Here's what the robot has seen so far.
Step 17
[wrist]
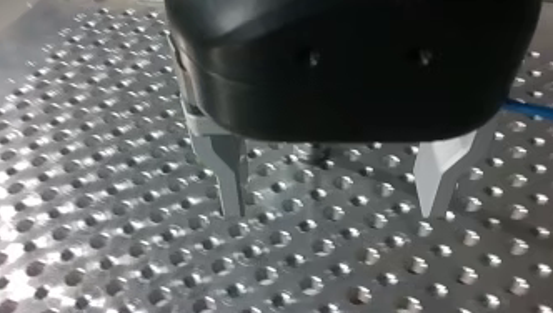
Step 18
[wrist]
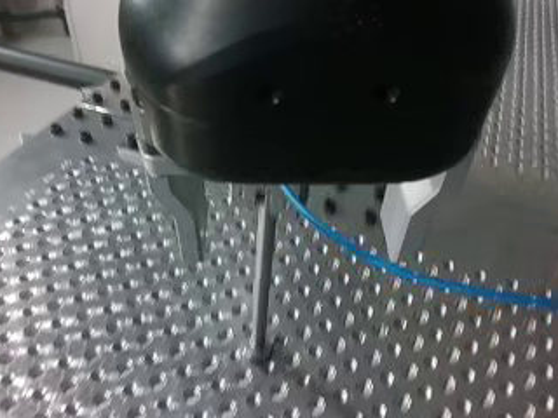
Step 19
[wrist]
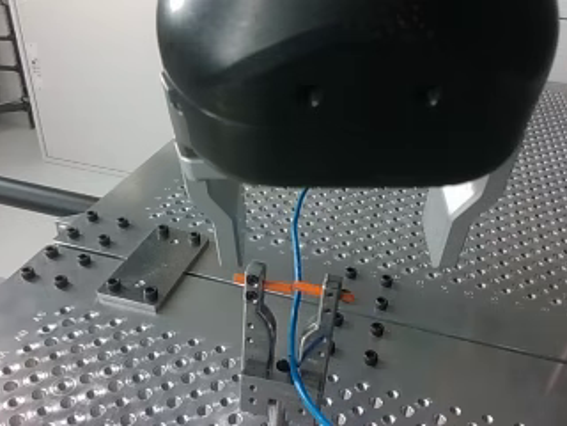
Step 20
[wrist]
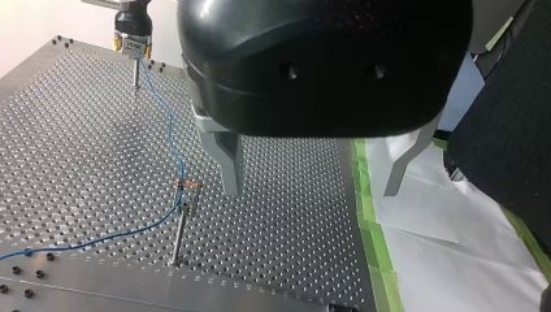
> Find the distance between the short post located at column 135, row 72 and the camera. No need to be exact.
0.94 m.
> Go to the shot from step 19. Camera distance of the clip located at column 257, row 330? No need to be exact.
0.19 m.
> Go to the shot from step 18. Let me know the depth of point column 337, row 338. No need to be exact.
0.30 m.
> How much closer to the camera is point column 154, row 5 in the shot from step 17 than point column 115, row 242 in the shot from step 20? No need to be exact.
0.22 m.
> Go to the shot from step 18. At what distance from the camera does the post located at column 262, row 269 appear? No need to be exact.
0.25 m.
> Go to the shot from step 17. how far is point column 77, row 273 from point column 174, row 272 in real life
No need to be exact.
0.04 m.
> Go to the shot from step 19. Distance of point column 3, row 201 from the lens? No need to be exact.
0.60 m.
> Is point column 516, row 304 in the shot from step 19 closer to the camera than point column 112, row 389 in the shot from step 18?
No.
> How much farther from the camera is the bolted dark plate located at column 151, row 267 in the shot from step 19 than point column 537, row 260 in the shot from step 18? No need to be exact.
0.07 m.
